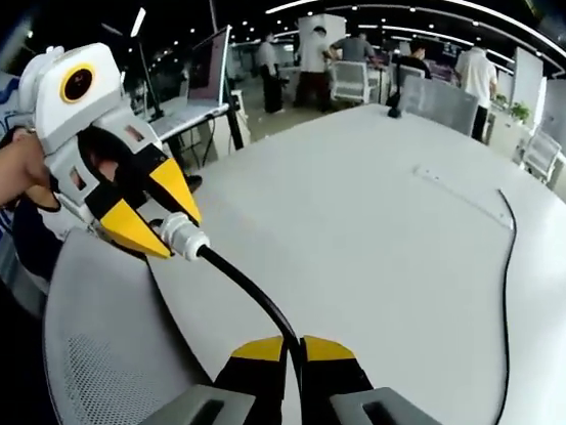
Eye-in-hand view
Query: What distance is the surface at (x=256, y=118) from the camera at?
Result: 333.8 cm
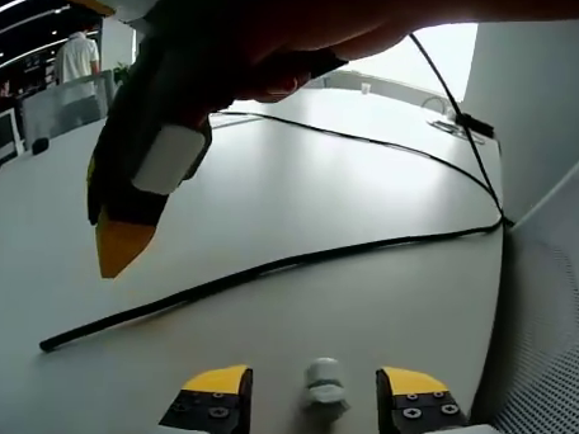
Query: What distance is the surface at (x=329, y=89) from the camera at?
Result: 168.7 cm
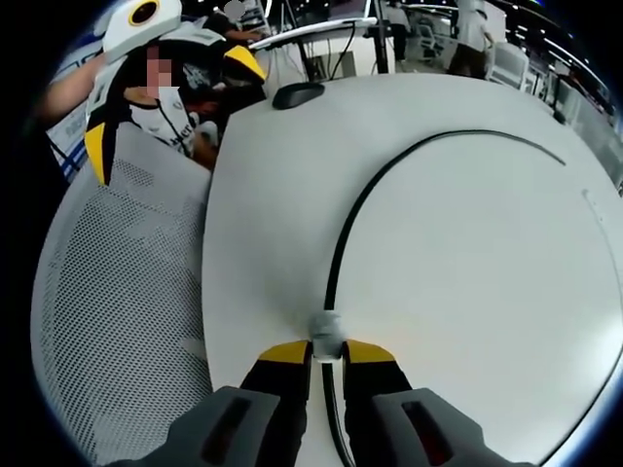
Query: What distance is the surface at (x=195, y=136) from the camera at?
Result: 55.9 cm
